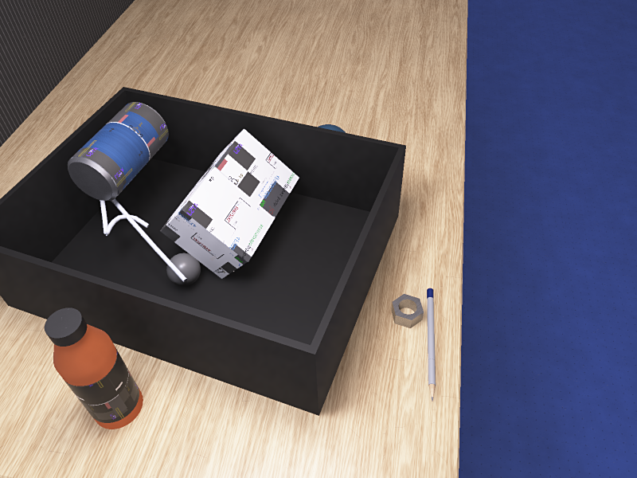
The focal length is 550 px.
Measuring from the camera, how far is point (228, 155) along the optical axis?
66.1cm

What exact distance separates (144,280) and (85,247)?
105mm

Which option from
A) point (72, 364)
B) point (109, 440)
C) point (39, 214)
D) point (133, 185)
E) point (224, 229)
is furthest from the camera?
point (133, 185)

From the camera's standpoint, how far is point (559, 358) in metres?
1.378

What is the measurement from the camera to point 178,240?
64.4 cm

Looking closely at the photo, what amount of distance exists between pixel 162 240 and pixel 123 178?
106 millimetres

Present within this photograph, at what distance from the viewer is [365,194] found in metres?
0.725

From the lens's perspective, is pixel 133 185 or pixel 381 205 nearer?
pixel 381 205

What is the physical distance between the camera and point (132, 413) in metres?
0.550

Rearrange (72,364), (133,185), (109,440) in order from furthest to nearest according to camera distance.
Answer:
(133,185)
(109,440)
(72,364)

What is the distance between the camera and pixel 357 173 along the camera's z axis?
2.304 ft

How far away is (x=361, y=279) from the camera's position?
23.13 inches

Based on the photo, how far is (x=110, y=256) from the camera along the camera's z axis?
70.3 centimetres

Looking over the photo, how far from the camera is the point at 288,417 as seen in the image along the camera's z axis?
55.5cm

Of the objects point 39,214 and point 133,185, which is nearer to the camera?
point 39,214

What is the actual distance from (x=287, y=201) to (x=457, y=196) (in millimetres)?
236

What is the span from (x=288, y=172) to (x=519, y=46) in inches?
81.81

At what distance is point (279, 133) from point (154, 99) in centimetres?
18.5

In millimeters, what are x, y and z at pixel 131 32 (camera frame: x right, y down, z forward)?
(-379, -419, 1113)

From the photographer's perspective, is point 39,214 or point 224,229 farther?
point 39,214

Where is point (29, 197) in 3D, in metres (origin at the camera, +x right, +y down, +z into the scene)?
(-0.337, -0.049, 0.638)

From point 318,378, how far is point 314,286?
0.171 meters

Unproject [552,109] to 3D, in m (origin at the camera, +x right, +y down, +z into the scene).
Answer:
(0.893, -0.493, 2.089)
